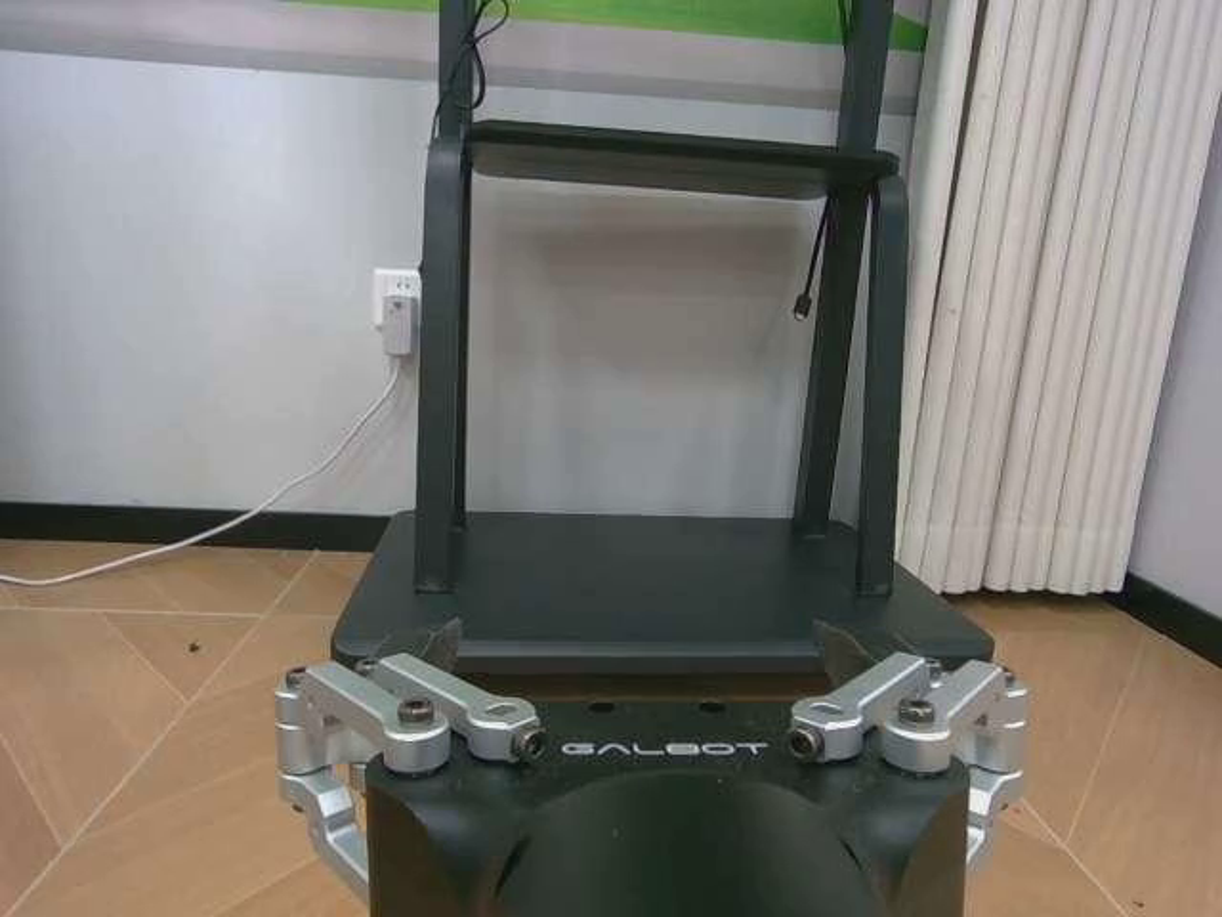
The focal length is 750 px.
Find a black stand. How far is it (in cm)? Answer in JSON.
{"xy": [554, 593], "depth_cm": 86.0}
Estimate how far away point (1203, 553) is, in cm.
100.1
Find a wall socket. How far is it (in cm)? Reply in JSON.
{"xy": [392, 281], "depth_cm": 107.8}
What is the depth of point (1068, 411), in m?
1.034
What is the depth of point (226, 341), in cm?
109.3
